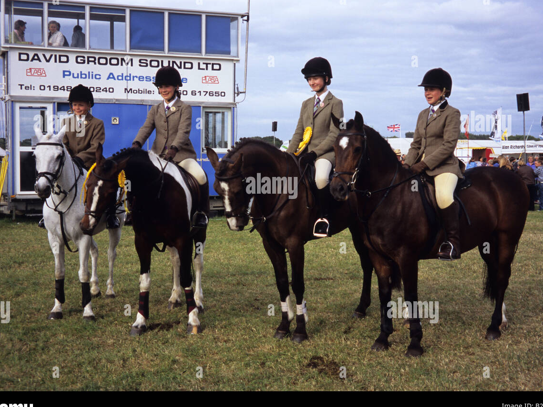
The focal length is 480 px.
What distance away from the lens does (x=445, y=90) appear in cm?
588

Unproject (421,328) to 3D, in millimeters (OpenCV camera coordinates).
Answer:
(1810, 1511, 5773)

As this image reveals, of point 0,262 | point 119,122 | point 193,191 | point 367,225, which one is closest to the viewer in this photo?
point 367,225

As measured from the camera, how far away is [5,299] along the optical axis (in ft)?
25.1

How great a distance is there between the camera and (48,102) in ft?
48.5

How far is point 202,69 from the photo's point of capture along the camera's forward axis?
16.1 metres

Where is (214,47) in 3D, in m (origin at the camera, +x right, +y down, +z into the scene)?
(-1.93, -5.29, 16.31)

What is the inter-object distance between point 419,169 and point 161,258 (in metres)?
7.15

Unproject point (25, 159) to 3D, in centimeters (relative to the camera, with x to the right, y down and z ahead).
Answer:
(-768, -136, 1500)

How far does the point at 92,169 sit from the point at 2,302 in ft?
9.99

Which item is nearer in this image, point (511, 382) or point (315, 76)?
point (511, 382)

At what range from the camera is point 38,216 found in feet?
58.1

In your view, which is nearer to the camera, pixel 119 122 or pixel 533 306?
pixel 533 306

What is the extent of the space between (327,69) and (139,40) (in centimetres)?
1105

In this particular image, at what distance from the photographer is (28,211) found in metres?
17.0

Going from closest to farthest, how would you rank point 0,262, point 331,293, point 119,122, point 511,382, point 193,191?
point 511,382 → point 193,191 → point 331,293 → point 0,262 → point 119,122

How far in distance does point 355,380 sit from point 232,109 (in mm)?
12789

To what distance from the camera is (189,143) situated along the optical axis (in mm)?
7030

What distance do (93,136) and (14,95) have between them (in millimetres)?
9164

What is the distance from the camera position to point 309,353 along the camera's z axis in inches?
214

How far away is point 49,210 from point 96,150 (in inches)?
68.2

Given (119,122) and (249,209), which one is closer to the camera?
(249,209)

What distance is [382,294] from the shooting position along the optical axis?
18.7ft
